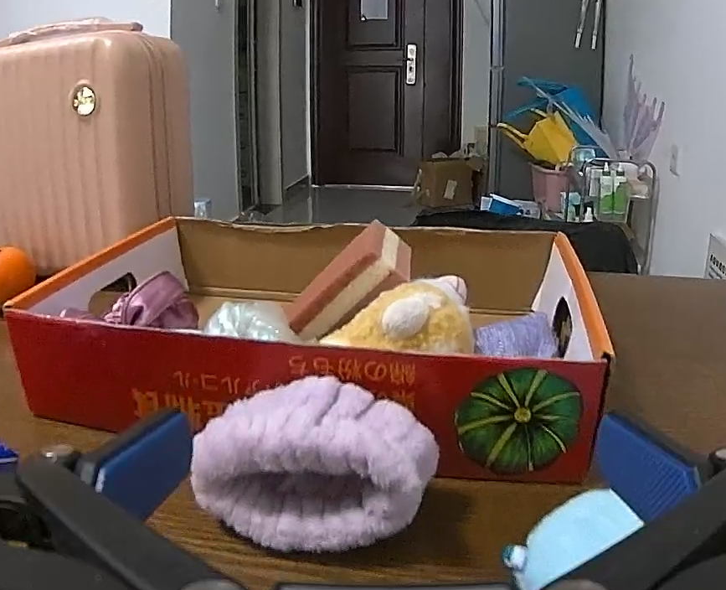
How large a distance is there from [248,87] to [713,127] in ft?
9.646

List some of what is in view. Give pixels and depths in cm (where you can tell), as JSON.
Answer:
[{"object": "lilac plush band", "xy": [312, 476]}, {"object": "red box", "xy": [95, 378], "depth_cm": 31.6}]

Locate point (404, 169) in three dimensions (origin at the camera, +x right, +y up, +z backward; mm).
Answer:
(323, 974, -4797)

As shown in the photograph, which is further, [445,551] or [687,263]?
[687,263]

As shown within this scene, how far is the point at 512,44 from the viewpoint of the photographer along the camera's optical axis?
8.966ft

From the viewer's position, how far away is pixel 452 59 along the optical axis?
14.570ft

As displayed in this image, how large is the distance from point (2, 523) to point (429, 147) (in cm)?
482.3

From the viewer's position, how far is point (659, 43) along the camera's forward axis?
1.776 metres

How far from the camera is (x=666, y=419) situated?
13.21 inches

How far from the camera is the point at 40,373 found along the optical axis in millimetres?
325

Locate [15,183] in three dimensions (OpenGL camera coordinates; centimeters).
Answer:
(-33.6, 10.3, -52.7)

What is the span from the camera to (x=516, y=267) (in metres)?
0.478

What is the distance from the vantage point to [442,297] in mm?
310

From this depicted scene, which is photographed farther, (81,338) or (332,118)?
(332,118)

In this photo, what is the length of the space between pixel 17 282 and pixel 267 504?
1.230 feet

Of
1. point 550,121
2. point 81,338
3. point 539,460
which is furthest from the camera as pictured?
point 550,121

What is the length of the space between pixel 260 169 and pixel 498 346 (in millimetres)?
3779

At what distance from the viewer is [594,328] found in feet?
0.970
